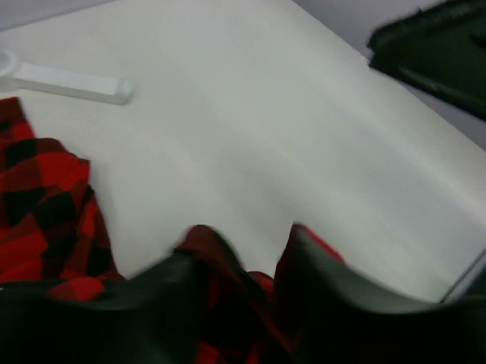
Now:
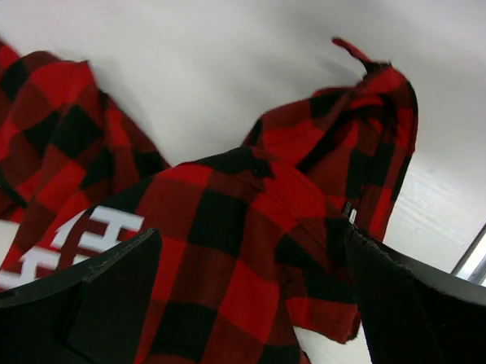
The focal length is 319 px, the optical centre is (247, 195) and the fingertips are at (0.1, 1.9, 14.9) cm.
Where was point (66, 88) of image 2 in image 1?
[62, 175]
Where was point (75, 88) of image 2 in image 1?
[70, 177]
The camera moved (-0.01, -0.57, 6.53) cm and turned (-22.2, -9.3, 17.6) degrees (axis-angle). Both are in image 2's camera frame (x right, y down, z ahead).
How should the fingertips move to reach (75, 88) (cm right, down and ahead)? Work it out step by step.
Match in image 1: (70, 177)
Lens distortion: small
Corrected for the turn = (70, 177) rotated by (22.2, 9.3, -17.6) degrees = (107, 101)
Parallax in x = 107 - 75 = 32 px
Pixels from centre = 107 - 247 = -140 px
Depth = (focal length * move right - pixels from centre * move ahead) / parallax = (319 * (-0.01) - (-140) * 6.53) / 32 = (-3.19 - (-914.2)) / 32 = 911.01 / 32 = 28.5 cm
Right of the camera ~ -15.6 cm
Down from the camera ~ -9.7 cm
From the fingertips = (right, down, depth) - fingertips = (-15.6, -9.7, 28.5) - (0.1, 1.9, 14.9) = (-15.7, -11.6, 13.6) cm
Is that point where the fingertips would close? no
